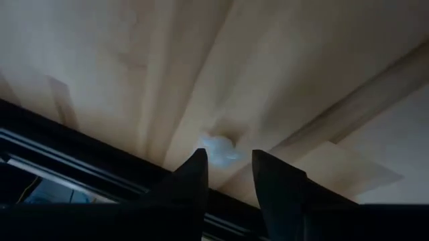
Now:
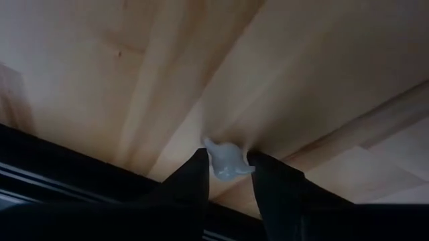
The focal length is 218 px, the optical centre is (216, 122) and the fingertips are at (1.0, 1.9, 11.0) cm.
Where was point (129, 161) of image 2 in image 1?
[146, 152]
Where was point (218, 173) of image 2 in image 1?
[216, 161]
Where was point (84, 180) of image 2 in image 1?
[115, 168]
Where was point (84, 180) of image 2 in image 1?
[114, 168]
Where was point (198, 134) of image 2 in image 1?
[196, 129]
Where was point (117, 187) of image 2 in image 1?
[139, 174]
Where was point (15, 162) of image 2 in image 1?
[68, 152]
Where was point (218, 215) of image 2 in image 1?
[223, 203]
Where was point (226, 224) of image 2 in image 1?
[231, 212]
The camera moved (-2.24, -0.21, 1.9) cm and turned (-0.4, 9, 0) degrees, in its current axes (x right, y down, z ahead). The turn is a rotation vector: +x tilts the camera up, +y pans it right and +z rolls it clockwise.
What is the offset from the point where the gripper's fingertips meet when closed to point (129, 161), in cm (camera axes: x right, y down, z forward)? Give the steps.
In image 1: (146, 152)
Lens distortion: small
With the camera's turn undone = (146, 152) rotated by (0.4, -9, 0) degrees = (106, 152)
Shift in x = 106 - 129 = -23 px
Pixels from centre = 106 - 216 = -110 px
Depth = (focal length * move right - pixels from centre * move ahead) / shift = (218 * (-2.24) - (-110) * 1.9) / (-23) = (-488.32 - (-209)) / (-23) = -279.32 / (-23) = 12.1 cm
Right of the camera = (x - centre x) * depth / focal length = (129 - 216) * 12.1 / 218 = -4.8 cm
Down from the camera = (y - centre y) * depth / focal length = (161 - 122) * 12.1 / 218 = 2.2 cm
From the fingertips = (right, down, depth) - fingertips = (-4.8, 2.2, 12.1) - (1.0, 1.9, 11.0) = (-5.8, 0.3, 1.1) cm
If I closed now, would that point be between the fingertips? no
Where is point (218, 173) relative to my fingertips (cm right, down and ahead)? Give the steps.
In image 1: (216, 161)
Lens distortion: small
With the camera's turn undone = (216, 161) rotated by (0.4, -9, 0) degrees = (181, 160)
Shift in x = 181 - 218 = -37 px
Pixels from centre = 181 - 216 = -35 px
Depth = (focal length * move right - pixels from centre * move ahead) / shift = (218 * (-2.24) - (-35) * 1.9) / (-37) = (-488.32 - (-66.5)) / (-37) = -421.82 / (-37) = 11.4 cm
Right of the camera = (x - centre x) * depth / focal length = (218 - 216) * 11.4 / 218 = 0.1 cm
Down from the camera = (y - centre y) * depth / focal length = (173 - 122) * 11.4 / 218 = 2.7 cm
From the fingertips = (right, down, depth) - fingertips = (0.1, 2.7, 11.4) - (1.0, 1.9, 11.0) = (-0.9, 0.8, 0.4) cm
If I closed now, would that point be between the fingertips? yes
